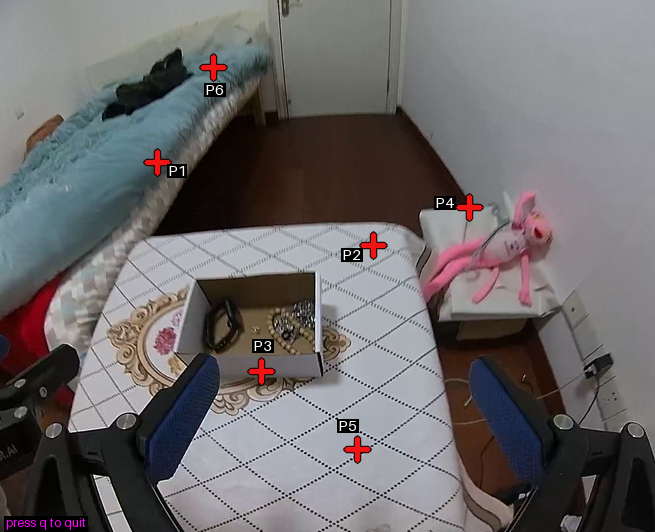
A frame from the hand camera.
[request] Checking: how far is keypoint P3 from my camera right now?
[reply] approx. 0.348 m
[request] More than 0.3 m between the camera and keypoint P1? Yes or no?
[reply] yes
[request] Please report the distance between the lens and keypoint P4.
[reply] approx. 1.203 m
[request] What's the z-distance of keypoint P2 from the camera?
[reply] approx. 0.519 m
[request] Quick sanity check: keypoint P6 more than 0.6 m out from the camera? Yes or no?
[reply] yes
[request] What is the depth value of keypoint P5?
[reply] approx. 0.299 m
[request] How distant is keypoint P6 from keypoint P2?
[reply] approx. 1.380 m
